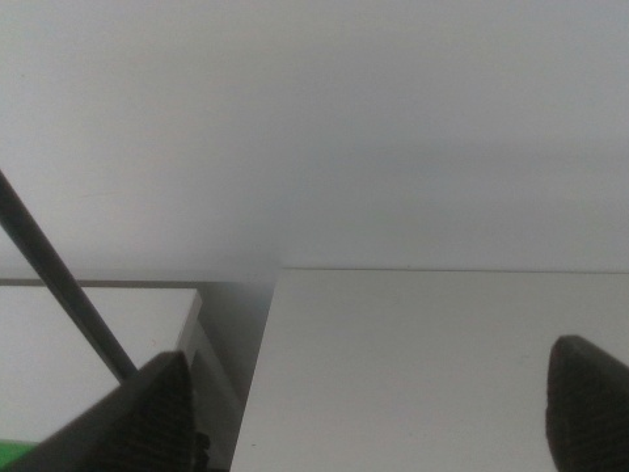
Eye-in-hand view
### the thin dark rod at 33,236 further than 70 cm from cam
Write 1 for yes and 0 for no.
0

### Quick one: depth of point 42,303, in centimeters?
79.0 cm

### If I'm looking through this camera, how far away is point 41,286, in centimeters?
81.6 cm

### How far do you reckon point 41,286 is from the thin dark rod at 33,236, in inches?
16.7 in

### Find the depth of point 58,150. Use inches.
26.5 in

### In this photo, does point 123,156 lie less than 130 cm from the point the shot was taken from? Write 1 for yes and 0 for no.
1

